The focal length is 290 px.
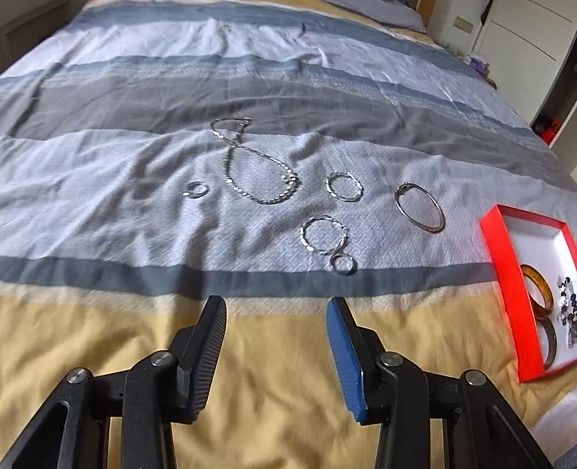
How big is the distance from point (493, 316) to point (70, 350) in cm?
36.7

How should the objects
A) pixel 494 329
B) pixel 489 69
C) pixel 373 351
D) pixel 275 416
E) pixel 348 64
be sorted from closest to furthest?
pixel 373 351
pixel 275 416
pixel 494 329
pixel 348 64
pixel 489 69

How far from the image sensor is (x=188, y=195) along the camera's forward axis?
0.249m

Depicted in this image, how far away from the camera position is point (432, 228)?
28.9cm

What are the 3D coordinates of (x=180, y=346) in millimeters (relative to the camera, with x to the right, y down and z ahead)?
(-32, 34, 77)

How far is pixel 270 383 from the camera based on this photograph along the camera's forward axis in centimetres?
16.9

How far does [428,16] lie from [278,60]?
5.317 feet

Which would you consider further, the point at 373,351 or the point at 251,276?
the point at 251,276

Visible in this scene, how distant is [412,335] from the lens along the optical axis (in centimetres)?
20.6

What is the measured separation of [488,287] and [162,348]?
308mm

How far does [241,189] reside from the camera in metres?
0.265

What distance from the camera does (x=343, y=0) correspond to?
3.492 feet

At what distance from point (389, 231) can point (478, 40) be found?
88.65 inches

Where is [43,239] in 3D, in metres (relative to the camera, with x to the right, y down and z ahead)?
(-0.213, 0.006, 0.186)

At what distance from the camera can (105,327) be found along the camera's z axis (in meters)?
0.165

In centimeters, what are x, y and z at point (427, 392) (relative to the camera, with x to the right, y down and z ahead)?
(3.7, 4.2, 6.2)

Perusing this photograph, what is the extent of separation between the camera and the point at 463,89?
695 mm

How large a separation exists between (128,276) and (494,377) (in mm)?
323

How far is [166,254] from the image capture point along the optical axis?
209 millimetres

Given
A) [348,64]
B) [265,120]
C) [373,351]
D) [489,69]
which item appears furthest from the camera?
[489,69]

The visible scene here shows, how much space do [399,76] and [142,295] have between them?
690 millimetres

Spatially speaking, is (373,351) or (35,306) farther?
(35,306)

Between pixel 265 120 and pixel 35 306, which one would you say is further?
pixel 265 120
